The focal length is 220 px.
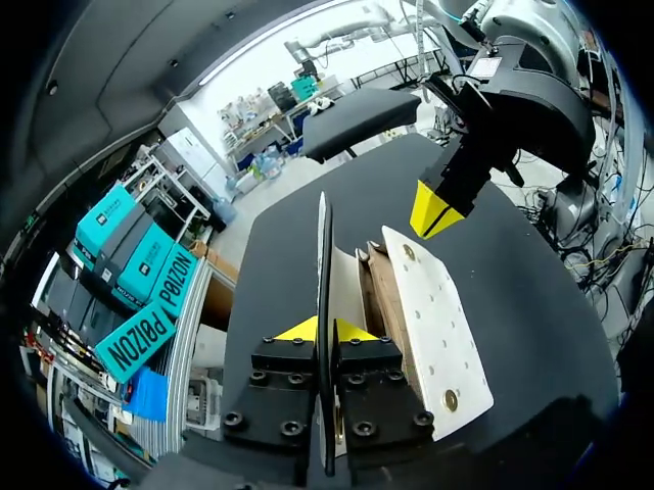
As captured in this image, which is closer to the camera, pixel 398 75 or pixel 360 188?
pixel 360 188

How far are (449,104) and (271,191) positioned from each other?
11.521 ft

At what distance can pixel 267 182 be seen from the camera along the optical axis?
3.834m

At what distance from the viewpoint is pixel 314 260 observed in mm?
485

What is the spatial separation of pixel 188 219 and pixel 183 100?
3213 mm

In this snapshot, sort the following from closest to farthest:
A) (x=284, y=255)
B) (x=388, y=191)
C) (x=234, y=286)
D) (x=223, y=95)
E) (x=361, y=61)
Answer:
1. (x=388, y=191)
2. (x=284, y=255)
3. (x=234, y=286)
4. (x=361, y=61)
5. (x=223, y=95)

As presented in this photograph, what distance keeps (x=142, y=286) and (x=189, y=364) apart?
1.170 ft

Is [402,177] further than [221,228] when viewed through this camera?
No

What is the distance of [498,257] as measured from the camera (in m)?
0.261

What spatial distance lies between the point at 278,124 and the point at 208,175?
1850 millimetres

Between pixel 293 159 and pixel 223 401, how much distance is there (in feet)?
13.360

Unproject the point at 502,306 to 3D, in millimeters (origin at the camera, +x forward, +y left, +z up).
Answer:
(217, -244, -88)

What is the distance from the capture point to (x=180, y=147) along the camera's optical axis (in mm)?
3145

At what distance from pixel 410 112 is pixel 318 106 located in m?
1.157

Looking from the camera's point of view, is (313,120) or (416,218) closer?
(416,218)

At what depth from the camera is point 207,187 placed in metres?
3.525

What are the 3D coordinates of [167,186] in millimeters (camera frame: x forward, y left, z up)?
(2953, 2804, 1004)

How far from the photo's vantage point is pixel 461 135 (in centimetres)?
11.9

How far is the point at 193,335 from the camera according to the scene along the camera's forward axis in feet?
2.265

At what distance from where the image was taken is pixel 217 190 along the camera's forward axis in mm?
3761

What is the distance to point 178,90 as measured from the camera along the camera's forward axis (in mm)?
3156

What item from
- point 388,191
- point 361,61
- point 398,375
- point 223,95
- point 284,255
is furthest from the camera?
point 223,95

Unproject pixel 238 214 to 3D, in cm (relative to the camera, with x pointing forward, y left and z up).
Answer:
(354.2, 153.4, 49.7)
